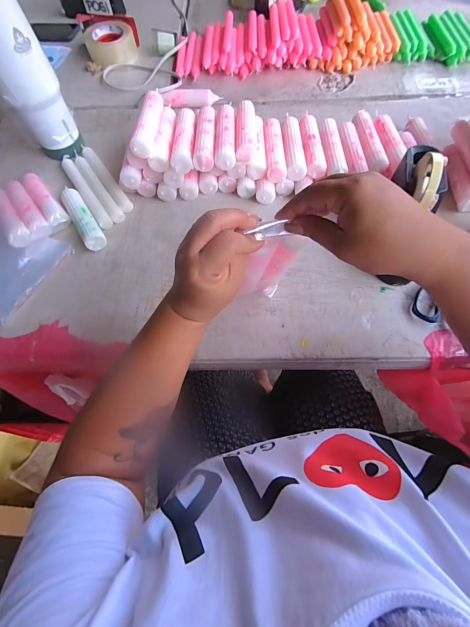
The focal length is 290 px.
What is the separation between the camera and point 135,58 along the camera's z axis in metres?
0.741

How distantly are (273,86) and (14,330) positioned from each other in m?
0.735

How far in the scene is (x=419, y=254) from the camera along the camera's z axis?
0.660ft

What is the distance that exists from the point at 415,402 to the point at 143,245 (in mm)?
547

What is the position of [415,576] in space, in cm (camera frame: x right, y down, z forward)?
(8.6, 12.6, 13.8)

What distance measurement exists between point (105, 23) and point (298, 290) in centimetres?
85.7

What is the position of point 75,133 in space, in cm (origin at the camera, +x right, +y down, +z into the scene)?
(-32.1, -36.2, 58.4)

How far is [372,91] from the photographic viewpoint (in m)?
0.661

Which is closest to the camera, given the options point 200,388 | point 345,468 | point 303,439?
point 345,468

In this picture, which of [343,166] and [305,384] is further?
[305,384]

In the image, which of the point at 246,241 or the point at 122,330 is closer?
the point at 246,241

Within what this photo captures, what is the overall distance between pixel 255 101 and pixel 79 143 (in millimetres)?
401

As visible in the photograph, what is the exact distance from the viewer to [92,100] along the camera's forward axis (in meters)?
0.689

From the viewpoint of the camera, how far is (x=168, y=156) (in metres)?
0.469

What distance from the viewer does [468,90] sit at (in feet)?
2.127

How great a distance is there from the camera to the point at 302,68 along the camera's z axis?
691 millimetres

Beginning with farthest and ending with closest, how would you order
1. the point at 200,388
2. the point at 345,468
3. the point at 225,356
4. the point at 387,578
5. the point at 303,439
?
the point at 200,388 → the point at 225,356 → the point at 303,439 → the point at 345,468 → the point at 387,578

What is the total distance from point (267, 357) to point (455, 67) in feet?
2.756

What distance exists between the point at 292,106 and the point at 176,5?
1.930ft

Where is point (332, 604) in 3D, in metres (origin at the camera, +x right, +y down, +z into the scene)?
(0.046, 0.137, 0.138)

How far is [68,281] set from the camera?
1.534 ft

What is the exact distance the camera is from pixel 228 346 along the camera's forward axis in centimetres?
41.1

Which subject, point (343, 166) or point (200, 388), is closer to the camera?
point (343, 166)
